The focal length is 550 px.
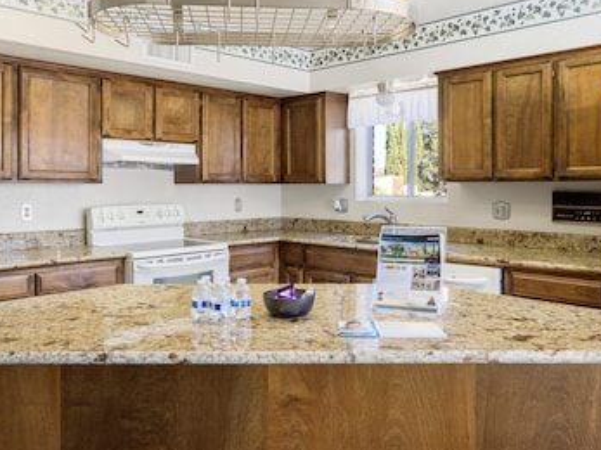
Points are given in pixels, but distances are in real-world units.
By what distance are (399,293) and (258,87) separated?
3.07m

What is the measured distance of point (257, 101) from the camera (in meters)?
4.71

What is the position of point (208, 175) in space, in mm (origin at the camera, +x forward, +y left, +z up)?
(4353, 732, 397)

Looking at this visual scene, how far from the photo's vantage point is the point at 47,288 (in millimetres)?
3181

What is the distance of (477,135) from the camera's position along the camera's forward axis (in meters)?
3.65

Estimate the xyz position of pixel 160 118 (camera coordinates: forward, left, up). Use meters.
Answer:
(4.03, 1.04, 0.79)

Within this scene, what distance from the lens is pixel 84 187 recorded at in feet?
13.0

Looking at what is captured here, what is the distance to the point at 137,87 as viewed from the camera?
388 centimetres

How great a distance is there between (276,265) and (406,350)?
3329mm

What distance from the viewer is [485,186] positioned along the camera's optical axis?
3.94 metres

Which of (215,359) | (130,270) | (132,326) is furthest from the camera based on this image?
(130,270)

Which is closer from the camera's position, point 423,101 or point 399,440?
point 399,440

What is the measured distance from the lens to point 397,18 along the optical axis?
1.65 m

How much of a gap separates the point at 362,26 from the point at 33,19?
2263 millimetres

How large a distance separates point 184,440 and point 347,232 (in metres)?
3.40

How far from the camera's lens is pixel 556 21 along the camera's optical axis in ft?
10.9

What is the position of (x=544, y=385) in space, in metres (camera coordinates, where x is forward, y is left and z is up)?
(1.53, -0.66, -0.43)

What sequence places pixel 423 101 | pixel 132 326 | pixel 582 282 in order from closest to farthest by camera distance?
pixel 132 326, pixel 582 282, pixel 423 101

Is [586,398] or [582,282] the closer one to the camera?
[586,398]

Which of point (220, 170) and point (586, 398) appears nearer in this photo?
point (586, 398)

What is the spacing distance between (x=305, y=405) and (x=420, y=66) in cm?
316

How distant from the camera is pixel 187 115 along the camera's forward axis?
4.20m

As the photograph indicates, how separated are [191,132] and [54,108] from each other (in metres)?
1.06
